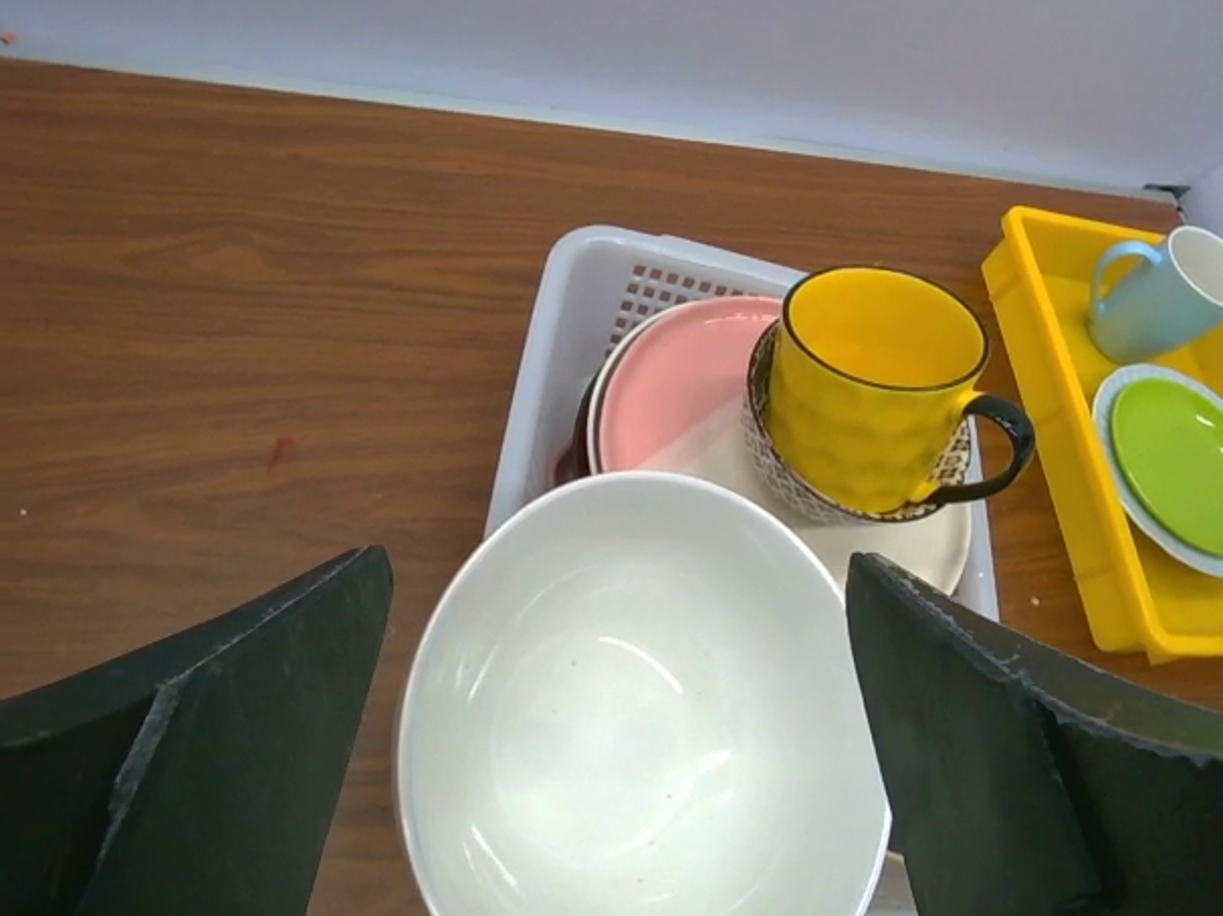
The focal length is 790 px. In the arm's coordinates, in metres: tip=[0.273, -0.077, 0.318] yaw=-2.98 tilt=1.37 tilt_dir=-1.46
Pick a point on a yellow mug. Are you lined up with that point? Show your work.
Yellow mug: at (880, 352)
Going straight down, the gripper lands at: (509, 729)
Gap right in the picture ≈ 0.144 m
Gap up in the picture ≈ 0.157 m
Picture right, in the arm's axes = (cos(yaw), sin(yaw)) = (cos(-2.98), sin(-2.98)) = (-0.987, -0.161)
Picture up, in the arm's axes = (-sin(yaw), cos(yaw)) = (0.161, -0.987)
Move = gap right × picture right + gap up × picture up = 0.144 × (-0.987, -0.161) + 0.157 × (0.161, -0.987) = (-0.117, -0.178) m
Goal = tip + move = (0.273, -0.077) + (-0.117, -0.178) = (0.156, -0.255) m
Distance to move = √((-0.117)² + (-0.178)²) = 0.213 m
Lined up (within 0.02 m)? 0.213 ≥ 0.02, so no
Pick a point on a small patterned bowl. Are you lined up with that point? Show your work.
Small patterned bowl: at (782, 481)
Going straight down, the gripper lands at: (509, 729)
Gap right in the picture ≈ 0.107 m
Gap up in the picture ≈ 0.104 m
Picture right, in the arm's axes = (cos(yaw), sin(yaw)) = (cos(-2.98), sin(-2.98)) = (-0.987, -0.161)
Picture up, in the arm's axes = (-sin(yaw), cos(yaw)) = (0.161, -0.987)
Move = gap right × picture right + gap up × picture up = 0.107 × (-0.987, -0.161) + 0.104 × (0.161, -0.987) = (-0.089, -0.120) m
Goal = tip + move = (0.273, -0.077) + (-0.089, -0.120) = (0.184, -0.197) m
Distance to move = √((-0.089)² + (-0.120)²) = 0.149 m
Lined up (within 0.02 m)? 0.149 ≥ 0.02, so no
